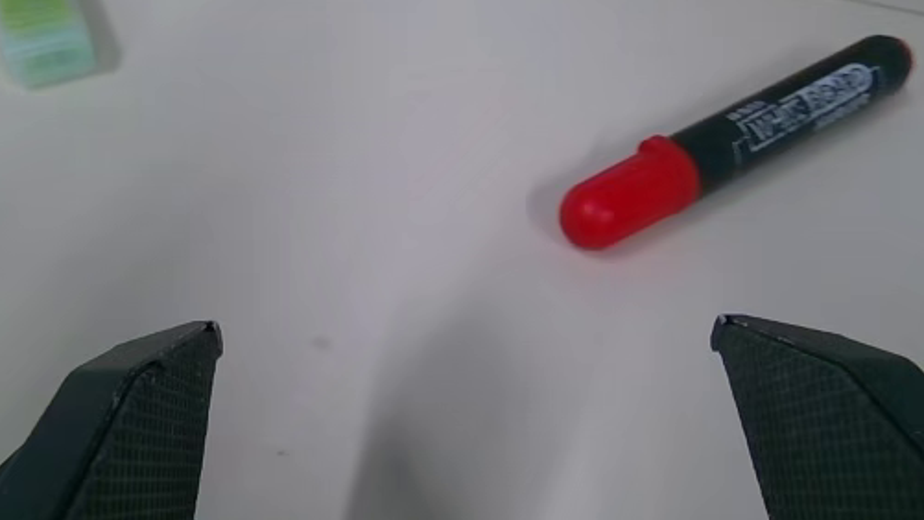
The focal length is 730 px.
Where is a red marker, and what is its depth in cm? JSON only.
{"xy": [679, 168], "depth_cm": 16.7}
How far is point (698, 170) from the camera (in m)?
0.170
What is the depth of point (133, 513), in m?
0.069
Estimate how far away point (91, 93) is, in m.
0.204
